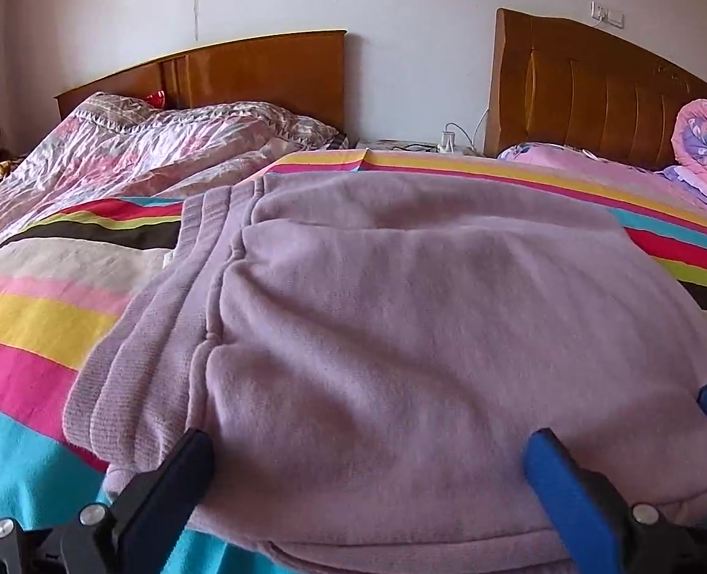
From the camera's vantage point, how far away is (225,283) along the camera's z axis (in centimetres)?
15.1

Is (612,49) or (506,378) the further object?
(612,49)

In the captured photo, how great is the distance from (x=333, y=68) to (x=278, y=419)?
156.8 centimetres

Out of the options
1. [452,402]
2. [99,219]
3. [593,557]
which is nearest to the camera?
[593,557]

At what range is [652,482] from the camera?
8.8 cm

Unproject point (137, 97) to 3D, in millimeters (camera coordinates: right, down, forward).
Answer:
(-998, -902, 1387)

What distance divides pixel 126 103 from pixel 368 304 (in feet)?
5.630

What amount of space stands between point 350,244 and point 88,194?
119.4 centimetres

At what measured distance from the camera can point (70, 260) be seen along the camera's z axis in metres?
0.251

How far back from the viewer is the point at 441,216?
8.95 inches

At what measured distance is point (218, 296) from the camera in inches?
5.83

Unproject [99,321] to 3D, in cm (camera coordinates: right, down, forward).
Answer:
(-15.7, 1.7, 19.5)

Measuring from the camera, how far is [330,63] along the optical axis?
4.435 ft

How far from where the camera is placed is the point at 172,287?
161 millimetres

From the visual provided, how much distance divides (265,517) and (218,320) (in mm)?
76

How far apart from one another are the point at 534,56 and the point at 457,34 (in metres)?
0.325

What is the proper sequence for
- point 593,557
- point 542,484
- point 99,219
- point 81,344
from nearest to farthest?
1. point 593,557
2. point 542,484
3. point 81,344
4. point 99,219

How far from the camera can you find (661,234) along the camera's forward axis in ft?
1.155

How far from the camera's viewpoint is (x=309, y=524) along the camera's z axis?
3.43 inches

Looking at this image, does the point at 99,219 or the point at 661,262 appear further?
the point at 99,219

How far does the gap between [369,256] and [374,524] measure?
11.1 cm

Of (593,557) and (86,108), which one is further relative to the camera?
(86,108)

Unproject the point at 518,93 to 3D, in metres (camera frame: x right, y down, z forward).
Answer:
(0.645, -0.801, 1.284)
